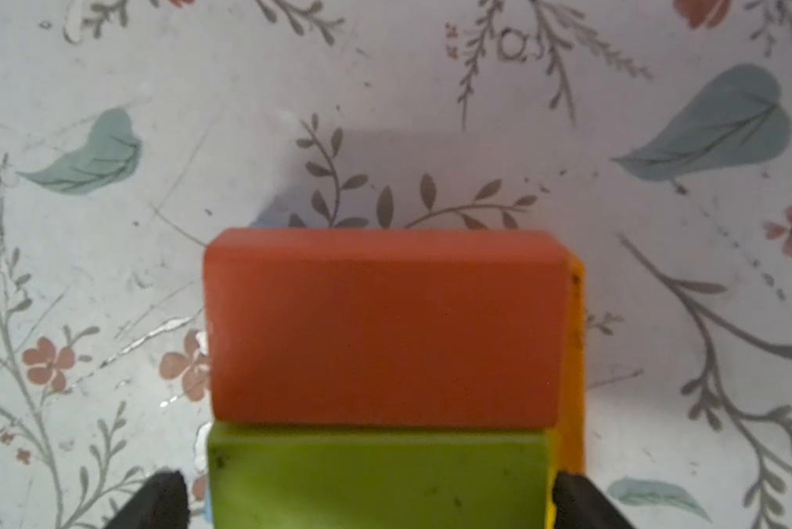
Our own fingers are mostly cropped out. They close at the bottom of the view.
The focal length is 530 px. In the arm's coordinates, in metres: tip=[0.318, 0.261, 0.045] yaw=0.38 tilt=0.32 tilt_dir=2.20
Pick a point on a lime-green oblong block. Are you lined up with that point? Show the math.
Lime-green oblong block: at (372, 505)
Spot straight below the gripper: (365, 506)
Gap right in the picture ≈ 0.002 m
Gap up in the picture ≈ 0.001 m
Picture right, in the arm's axes = (cos(yaw), sin(yaw)) = (cos(0.38), sin(0.38)) = (0.929, 0.371)
Picture up, in the arm's axes = (-sin(yaw), cos(yaw)) = (-0.371, 0.929)
Move = gap right × picture right + gap up × picture up = 0.002 × (0.929, 0.371) + 0.001 × (-0.371, 0.929) = (0.001, 0.002) m
Target = tip + move = (0.318, 0.261) + (0.001, 0.002) = (0.319, 0.263) m
Length of the move = √(0.001² + 0.002²) = 0.002 m
Lined up (within 0.02 m)? 0.002 < 0.02, so yes
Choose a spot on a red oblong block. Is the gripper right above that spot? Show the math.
Red oblong block: at (384, 327)
Spot straight below the gripper: (365, 506)
Gap right in the picture ≈ 0.004 m
Gap up in the picture ≈ 0.033 m
Picture right, in the arm's axes = (cos(yaw), sin(yaw)) = (cos(0.38), sin(0.38)) = (0.929, 0.371)
Picture up, in the arm's axes = (-sin(yaw), cos(yaw)) = (-0.371, 0.929)
Move = gap right × picture right + gap up × picture up = 0.004 × (0.929, 0.371) + 0.033 × (-0.371, 0.929) = (-0.009, 0.032) m
Target = tip + move = (0.318, 0.261) + (-0.009, 0.032) = (0.309, 0.293) m
Length of the move = √((-0.009)² + 0.032²) = 0.033 m
Lined up (within 0.02 m)? 0.033 ≥ 0.02, so no
